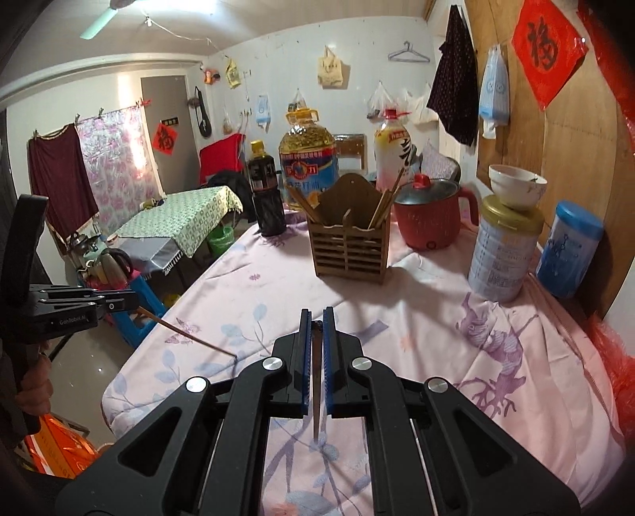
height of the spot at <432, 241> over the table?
4.0 cm

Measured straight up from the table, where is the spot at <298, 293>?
0.0 cm

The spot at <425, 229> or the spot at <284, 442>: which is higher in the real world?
the spot at <425, 229>

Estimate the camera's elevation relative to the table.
30.7 cm

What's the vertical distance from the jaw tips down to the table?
20.8 cm

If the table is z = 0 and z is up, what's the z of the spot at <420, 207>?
12.3 cm

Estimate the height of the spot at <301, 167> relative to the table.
17.5 cm

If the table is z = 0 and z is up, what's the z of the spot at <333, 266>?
2.7 cm

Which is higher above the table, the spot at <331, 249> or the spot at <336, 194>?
the spot at <336, 194>

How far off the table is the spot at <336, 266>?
2.8 cm

